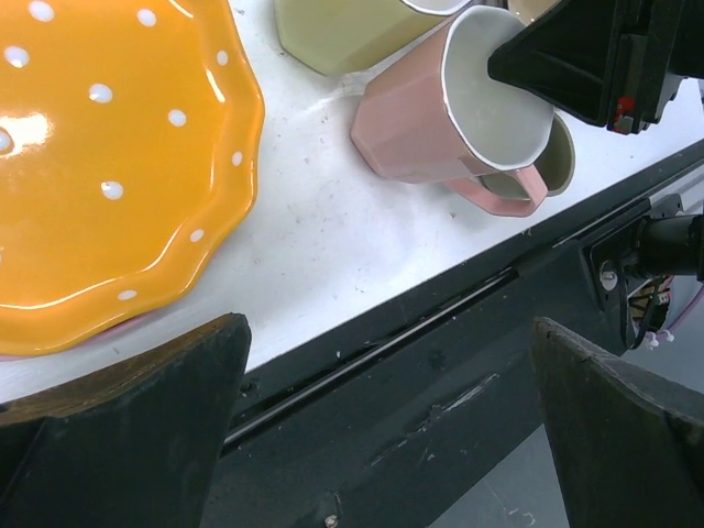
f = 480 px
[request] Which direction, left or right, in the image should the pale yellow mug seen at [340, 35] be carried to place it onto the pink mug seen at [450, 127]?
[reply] right
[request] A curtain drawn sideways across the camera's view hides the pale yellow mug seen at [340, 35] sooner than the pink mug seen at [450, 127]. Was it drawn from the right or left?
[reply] left
